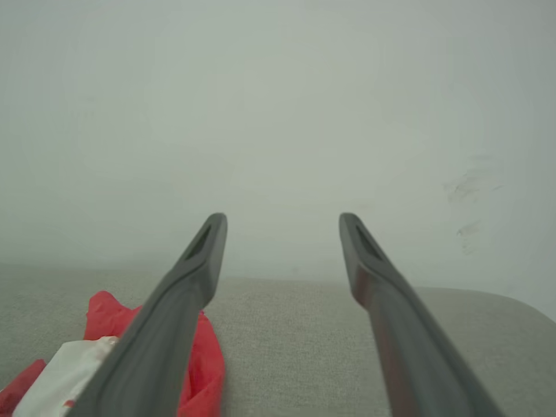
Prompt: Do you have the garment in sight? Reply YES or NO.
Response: YES

